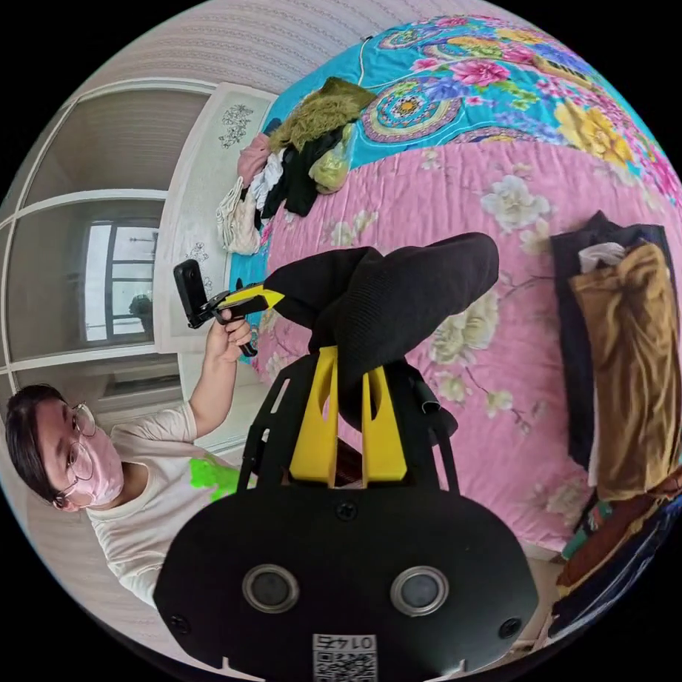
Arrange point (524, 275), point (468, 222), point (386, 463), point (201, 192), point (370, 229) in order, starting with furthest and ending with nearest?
point (201, 192), point (370, 229), point (468, 222), point (524, 275), point (386, 463)

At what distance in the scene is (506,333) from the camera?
0.282m

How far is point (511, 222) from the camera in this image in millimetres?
245

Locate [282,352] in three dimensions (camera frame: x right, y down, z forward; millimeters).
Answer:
(-217, 40, 748)

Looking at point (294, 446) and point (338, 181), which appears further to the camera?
point (338, 181)

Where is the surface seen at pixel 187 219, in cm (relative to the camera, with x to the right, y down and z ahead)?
(-83.9, -66.5, 84.0)

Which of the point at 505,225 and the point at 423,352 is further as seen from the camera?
the point at 423,352

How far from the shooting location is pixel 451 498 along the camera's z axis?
42 millimetres

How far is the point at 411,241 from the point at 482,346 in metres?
0.252

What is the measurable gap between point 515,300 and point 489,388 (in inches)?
6.26

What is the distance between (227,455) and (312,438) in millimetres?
1873

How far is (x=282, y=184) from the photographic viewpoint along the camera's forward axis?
2.225 feet

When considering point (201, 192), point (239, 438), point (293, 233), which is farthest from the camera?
point (239, 438)

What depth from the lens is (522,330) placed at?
26.2cm

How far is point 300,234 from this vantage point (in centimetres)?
64.7

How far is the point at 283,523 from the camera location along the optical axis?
0.127 feet

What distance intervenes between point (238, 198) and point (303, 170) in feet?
1.332

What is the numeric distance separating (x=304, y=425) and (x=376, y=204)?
0.523m

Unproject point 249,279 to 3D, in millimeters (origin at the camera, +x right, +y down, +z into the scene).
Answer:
(-463, -310, 965)

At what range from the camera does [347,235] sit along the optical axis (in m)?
0.508

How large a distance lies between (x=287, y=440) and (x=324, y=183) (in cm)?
62.1

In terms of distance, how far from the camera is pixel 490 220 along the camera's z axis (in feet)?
0.891

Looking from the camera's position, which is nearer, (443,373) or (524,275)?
(524,275)
